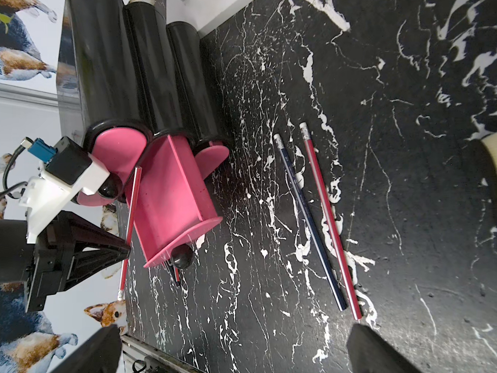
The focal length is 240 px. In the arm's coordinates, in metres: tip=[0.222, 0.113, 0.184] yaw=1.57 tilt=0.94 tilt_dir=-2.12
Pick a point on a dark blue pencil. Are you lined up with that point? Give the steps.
Dark blue pencil: at (278, 138)
Spot straight below the gripper: (392, 259)
Error right in the image ≈ -0.117 m
Error up in the image ≈ 0.111 m
Image right, in the arm's axes = (cos(yaw), sin(yaw)) = (cos(1.57), sin(1.57)) = (0.001, 1.000)
Image up, in the arm's axes = (-sin(yaw), cos(yaw)) = (-1.000, 0.001)
Move = error right * image right + error up * image up = -0.117 * (0.001, 1.000) + 0.111 * (-1.000, 0.001) = (-0.111, -0.117) m
New position = tip + move = (0.222, 0.113) + (-0.111, -0.117) = (0.111, -0.004) m
Distance to move = sqrt((-0.111)^2 + (-0.117)^2) = 0.161 m
Lined up (within 0.02 m)? 0.161 >= 0.02, so no
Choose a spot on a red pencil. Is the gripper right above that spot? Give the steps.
Red pencil: at (304, 128)
Spot straight below the gripper: (392, 259)
Error right in the image ≈ -0.082 m
Error up in the image ≈ 0.116 m
Image right, in the arm's axes = (cos(yaw), sin(yaw)) = (cos(1.57), sin(1.57)) = (0.001, 1.000)
Image up, in the arm's axes = (-sin(yaw), cos(yaw)) = (-1.000, 0.001)
Move = error right * image right + error up * image up = -0.082 * (0.001, 1.000) + 0.116 * (-1.000, 0.001) = (-0.116, -0.082) m
New position = tip + move = (0.222, 0.113) + (-0.116, -0.082) = (0.106, 0.031) m
Distance to move = sqrt((-0.116)^2 + (-0.082)^2) = 0.142 m
Lined up (within 0.02 m)? 0.142 >= 0.02, so no
